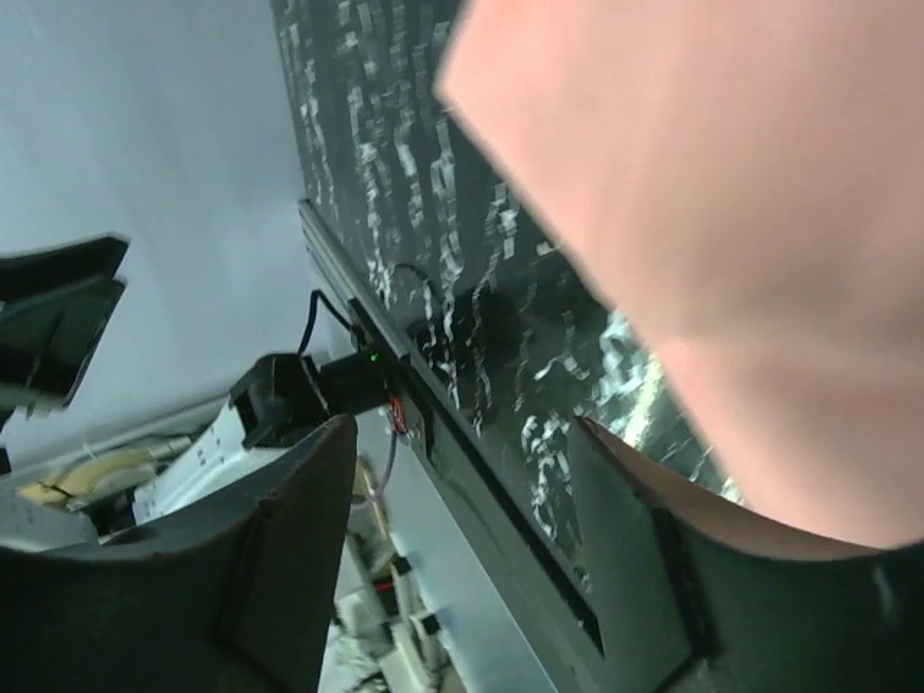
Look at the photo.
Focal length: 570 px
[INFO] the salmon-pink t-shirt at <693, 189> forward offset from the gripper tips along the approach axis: 1.2 inches
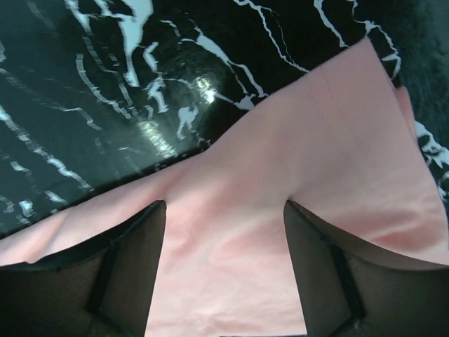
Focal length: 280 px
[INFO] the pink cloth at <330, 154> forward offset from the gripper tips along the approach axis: 0.4 inches
